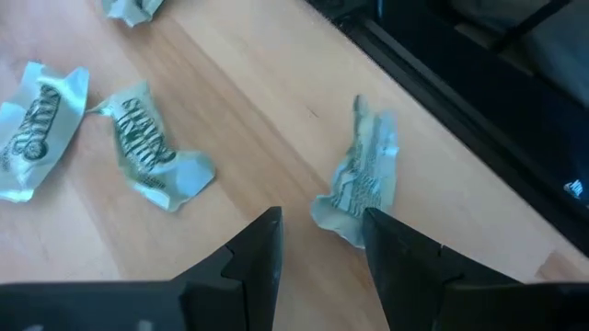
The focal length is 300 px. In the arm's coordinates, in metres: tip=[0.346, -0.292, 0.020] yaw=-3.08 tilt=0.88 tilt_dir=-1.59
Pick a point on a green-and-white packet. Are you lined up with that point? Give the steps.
Green-and-white packet: pixel (364, 177)
Going straight down, the gripper lands at: (324, 220)
Offset right in the picture ~ 0.015 m
Offset up in the picture ~ 0.016 m
Picture right, in the arm's axes = (cos(yaw), sin(yaw)) = (cos(-3.08), sin(-3.08)) = (-0.998, -0.062)
Picture up, in the arm's axes = (-sin(yaw), cos(yaw)) = (0.062, -0.998)
Move = offset right * picture right + offset up * picture up = 0.015 * (-0.998, -0.062) + 0.016 * (0.062, -0.998) = (-0.014, -0.017) m
Target = tip + move = (0.346, -0.292) + (-0.014, -0.017) = (0.332, -0.309) m
Distance to move = sqrt((-0.014)**2 + (-0.017)**2) = 0.022 m
Lined up (within 0.02 m)? 0.022 >= 0.02, so no
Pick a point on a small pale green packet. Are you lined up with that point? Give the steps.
Small pale green packet: pixel (168, 174)
Going straight down, the gripper lands at: (324, 220)
Offset right in the picture ~ -0.057 m
Offset up in the picture ~ 0.014 m
Picture right, in the arm's axes = (cos(yaw), sin(yaw)) = (cos(-3.08), sin(-3.08)) = (-0.998, -0.062)
Picture up, in the arm's axes = (-sin(yaw), cos(yaw)) = (0.062, -0.998)
Move = offset right * picture right + offset up * picture up = -0.057 * (-0.998, -0.062) + 0.014 * (0.062, -0.998) = (0.058, -0.010) m
Target = tip + move = (0.346, -0.292) + (0.058, -0.010) = (0.404, -0.302) m
Distance to move = sqrt(0.058**2 + (-0.010)**2) = 0.059 m
Lined up (within 0.02 m)? 0.059 >= 0.02, so no
